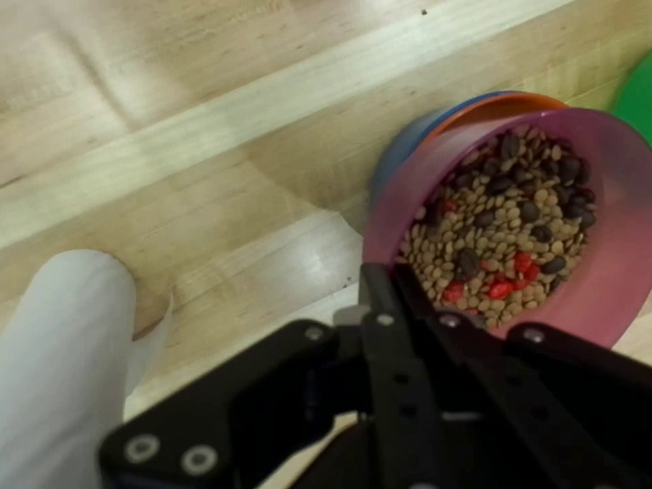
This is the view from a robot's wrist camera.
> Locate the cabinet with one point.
No cabinet visible
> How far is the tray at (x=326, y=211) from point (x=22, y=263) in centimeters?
Not in this picture
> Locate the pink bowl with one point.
(x=619, y=224)
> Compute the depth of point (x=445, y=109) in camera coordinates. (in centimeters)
28.3 centimeters
